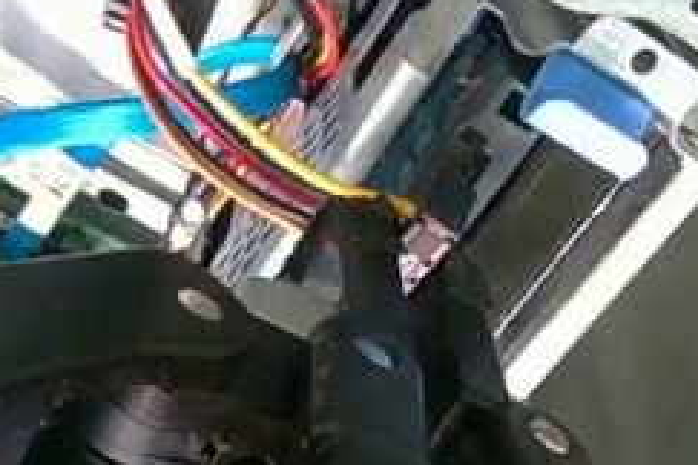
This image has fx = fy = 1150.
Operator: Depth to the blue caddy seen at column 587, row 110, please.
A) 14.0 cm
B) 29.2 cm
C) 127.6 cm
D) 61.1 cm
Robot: A)
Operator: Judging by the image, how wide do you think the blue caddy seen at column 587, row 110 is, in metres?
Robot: 0.011 m
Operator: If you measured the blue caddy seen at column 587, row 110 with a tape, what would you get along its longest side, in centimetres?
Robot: 1.7 cm
